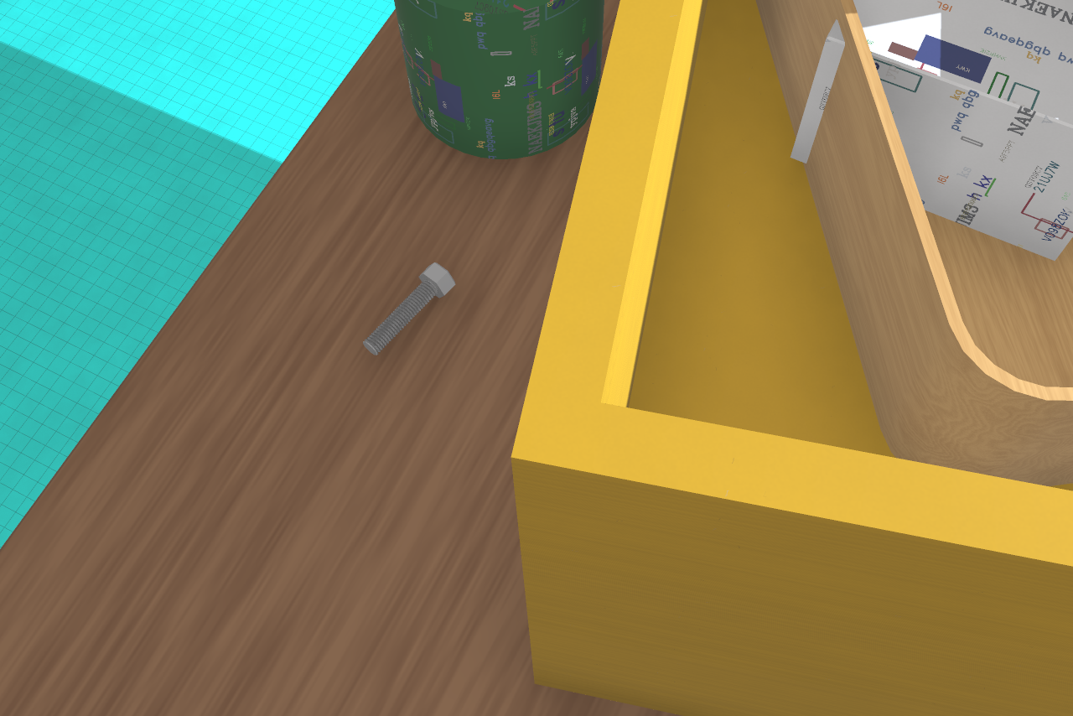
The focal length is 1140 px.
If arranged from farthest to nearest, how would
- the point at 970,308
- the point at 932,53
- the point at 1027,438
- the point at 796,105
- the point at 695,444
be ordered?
the point at 796,105 > the point at 970,308 > the point at 932,53 > the point at 1027,438 > the point at 695,444

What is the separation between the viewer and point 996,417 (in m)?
0.372

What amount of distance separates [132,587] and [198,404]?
75mm

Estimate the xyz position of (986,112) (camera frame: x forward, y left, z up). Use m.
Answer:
(0.421, -0.166, 0.090)

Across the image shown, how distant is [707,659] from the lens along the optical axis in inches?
12.43

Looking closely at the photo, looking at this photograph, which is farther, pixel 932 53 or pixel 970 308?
pixel 970 308

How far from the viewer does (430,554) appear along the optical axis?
0.427 meters

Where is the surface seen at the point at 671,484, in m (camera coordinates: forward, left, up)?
(0.205, -0.024, -0.023)

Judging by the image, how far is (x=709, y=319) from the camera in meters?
0.465

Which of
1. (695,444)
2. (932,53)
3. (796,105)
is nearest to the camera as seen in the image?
(695,444)

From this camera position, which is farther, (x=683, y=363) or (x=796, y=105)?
(x=796, y=105)

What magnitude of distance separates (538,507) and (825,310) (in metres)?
0.268

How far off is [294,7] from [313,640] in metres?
1.176

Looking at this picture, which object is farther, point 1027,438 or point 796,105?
point 796,105

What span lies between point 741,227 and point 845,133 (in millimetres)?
63

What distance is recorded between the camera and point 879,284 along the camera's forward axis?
1.387 feet

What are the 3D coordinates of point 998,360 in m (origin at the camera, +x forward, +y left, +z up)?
(0.451, -0.182, -0.001)

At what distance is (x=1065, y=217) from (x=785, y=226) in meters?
0.108

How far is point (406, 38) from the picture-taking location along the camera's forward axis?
1.512 ft

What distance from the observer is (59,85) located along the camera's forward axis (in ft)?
4.543

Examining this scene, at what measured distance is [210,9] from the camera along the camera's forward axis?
1.434 meters

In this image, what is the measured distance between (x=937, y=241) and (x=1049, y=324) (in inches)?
2.16

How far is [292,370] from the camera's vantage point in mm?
461
